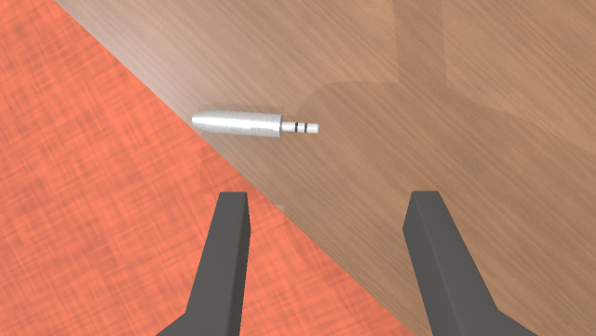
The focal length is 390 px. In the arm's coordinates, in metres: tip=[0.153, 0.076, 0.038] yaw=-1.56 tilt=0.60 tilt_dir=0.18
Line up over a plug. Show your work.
Plug: at (248, 123)
Where the gripper would land if lowered straight down: (330, 192)
Gap right in the picture ≈ -0.030 m
Gap up in the picture ≈ 0.026 m
Picture right, in the arm's axes = (cos(yaw), sin(yaw)) = (cos(-1.56), sin(-1.56)) = (0.011, -1.000)
Picture up, in the arm's axes = (-sin(yaw), cos(yaw)) = (1.000, 0.011)
Move = gap right × picture right + gap up × picture up = -0.030 × (0.011, -1.000) + 0.026 × (1.000, 0.011) = (0.026, 0.030) m
New position = tip + move = (0.153, 0.076) + (0.026, 0.030) = (0.179, 0.106) m
Length of the move = √(0.026² + 0.030²) = 0.040 m
Lined up to begin with (within 0.02 m)? 0.040 ≥ 0.02, so no
